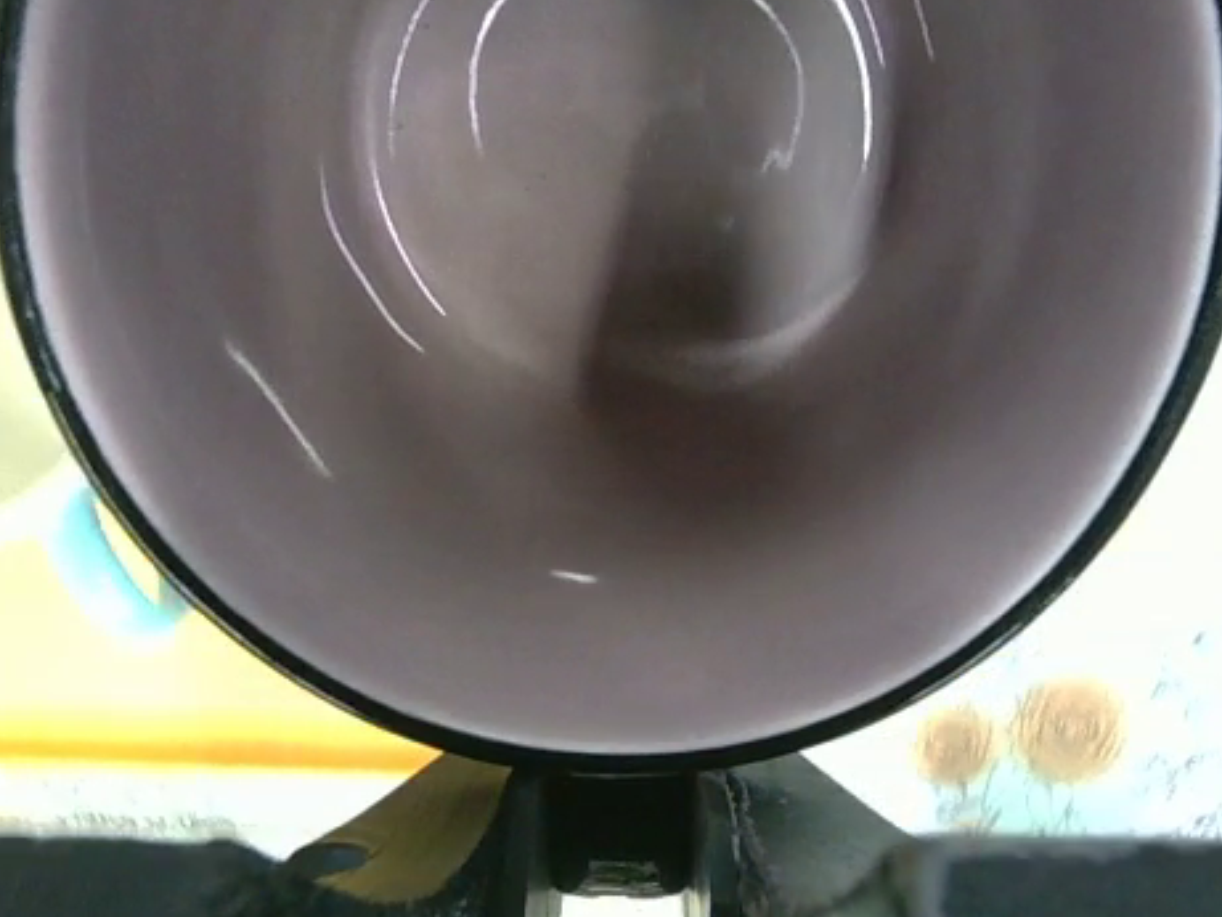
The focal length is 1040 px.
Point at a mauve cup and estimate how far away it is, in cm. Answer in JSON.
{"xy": [616, 324], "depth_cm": 13.9}
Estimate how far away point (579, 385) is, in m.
0.134
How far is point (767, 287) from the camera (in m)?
0.136
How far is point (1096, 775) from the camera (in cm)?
34.1
